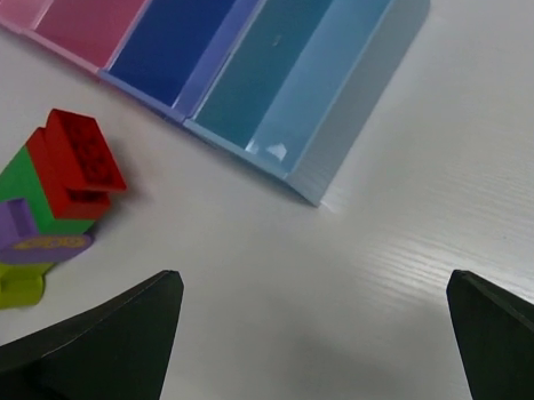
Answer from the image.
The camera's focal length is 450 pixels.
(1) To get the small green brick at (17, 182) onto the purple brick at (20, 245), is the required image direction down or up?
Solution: Down.
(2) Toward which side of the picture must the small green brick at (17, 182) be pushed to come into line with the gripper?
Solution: Right.
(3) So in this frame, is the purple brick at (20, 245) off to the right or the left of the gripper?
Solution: Left.
